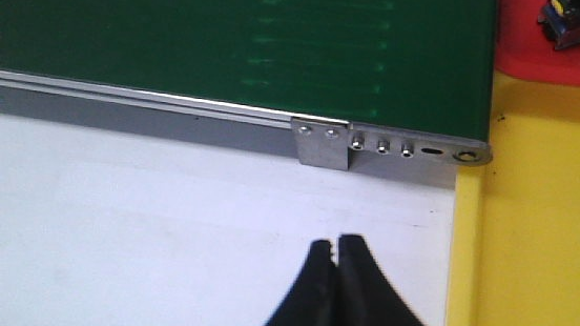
Q: Describe the move, relative to the hand, that would put the fingertips at the red tray at [525, 23]. (Unit: inches) Number only. Positive means right and up and forward.
A: (5.4, 0.6, 11.6)
Q: Tell me the sideways offset of the yellow tray at [578, 245] relative to the end effector. (Unit: inches) Number only. Count right as positive.
A: 5.8
Q: How far ahead of the fingertips, along the approach axis, is the yellow tray at [578, 245]? (Unit: inches) Number only.
A: 7.1
